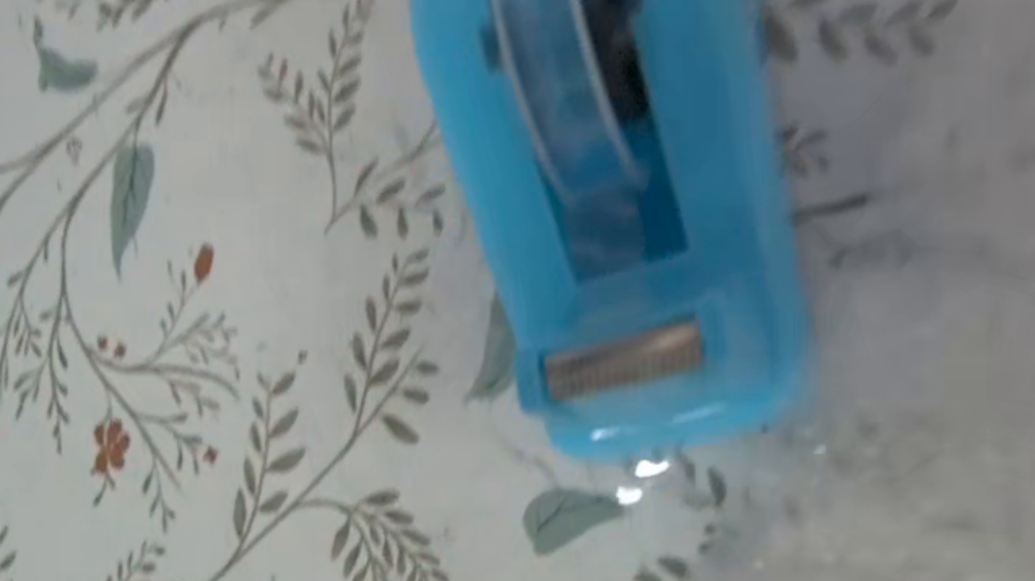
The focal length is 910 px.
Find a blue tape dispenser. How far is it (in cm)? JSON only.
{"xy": [585, 23], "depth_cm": 13.6}
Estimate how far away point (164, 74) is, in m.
0.236
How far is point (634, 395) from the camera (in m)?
0.140
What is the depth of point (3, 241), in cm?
25.5
